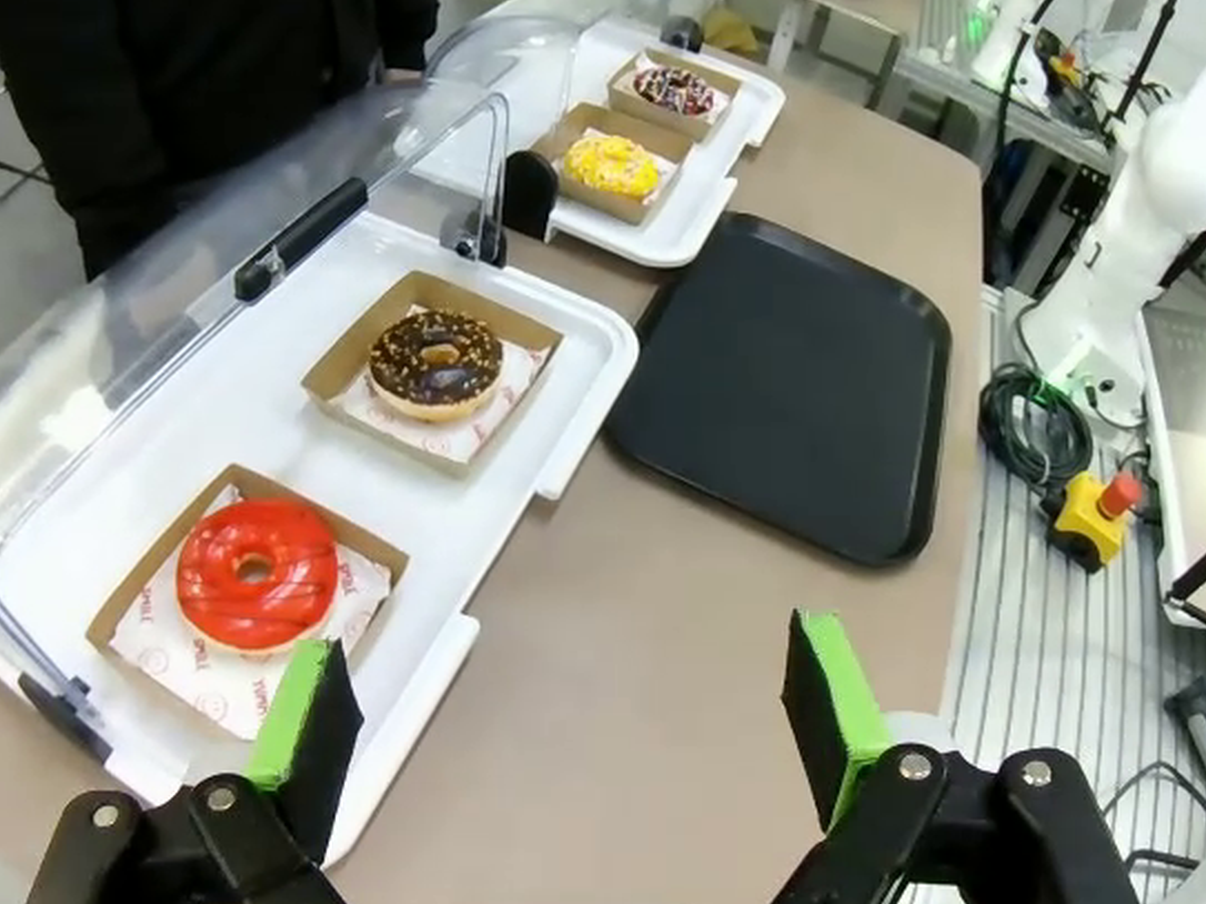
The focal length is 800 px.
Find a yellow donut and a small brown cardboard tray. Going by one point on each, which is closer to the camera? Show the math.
Yellow donut: pixel (605, 163), depth ≈ 71.5 cm
Small brown cardboard tray: pixel (334, 374), depth ≈ 52.7 cm
Comparison: 52.7 < 71.5
Closer to the camera: small brown cardboard tray
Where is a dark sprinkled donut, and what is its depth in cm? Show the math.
Location: (438, 358)
Edge pixels: (369, 358), (500, 358)
Span in the image = 500 - 369 = 131 px
Physical span ≈ 9.0 cm
Distance = focal length · physical span / span in the image = 800 · 9.0 / 131 = 55.0 cm
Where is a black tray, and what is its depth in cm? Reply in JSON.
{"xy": [787, 385], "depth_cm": 61.1}
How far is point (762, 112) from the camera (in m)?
0.879
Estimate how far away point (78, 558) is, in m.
0.431
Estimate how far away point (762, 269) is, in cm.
69.9
